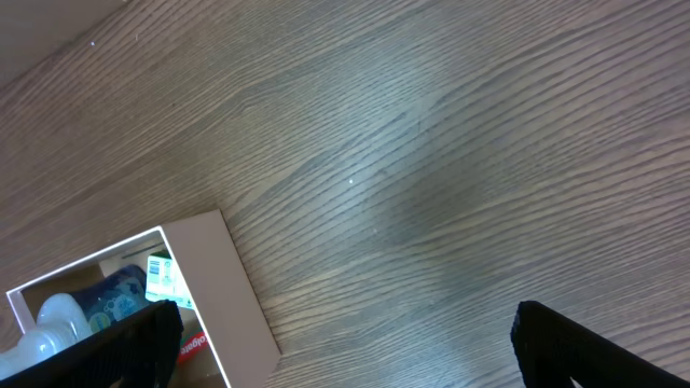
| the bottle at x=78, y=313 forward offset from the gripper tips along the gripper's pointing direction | 7.0 in |
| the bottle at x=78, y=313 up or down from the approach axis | down |
